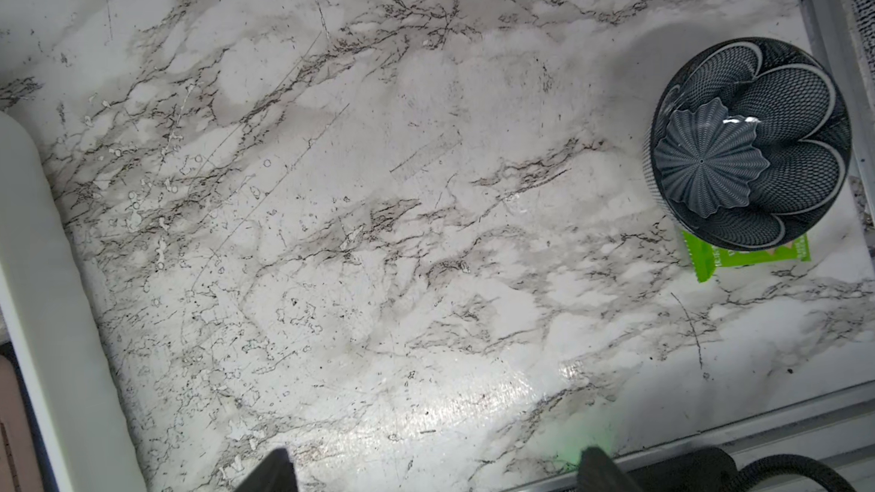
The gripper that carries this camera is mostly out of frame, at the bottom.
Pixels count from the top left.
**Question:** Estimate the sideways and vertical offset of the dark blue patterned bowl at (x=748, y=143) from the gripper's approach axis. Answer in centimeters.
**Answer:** right 20.9, then up 2.7

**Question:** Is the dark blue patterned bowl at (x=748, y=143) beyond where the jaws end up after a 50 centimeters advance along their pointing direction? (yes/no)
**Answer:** No.

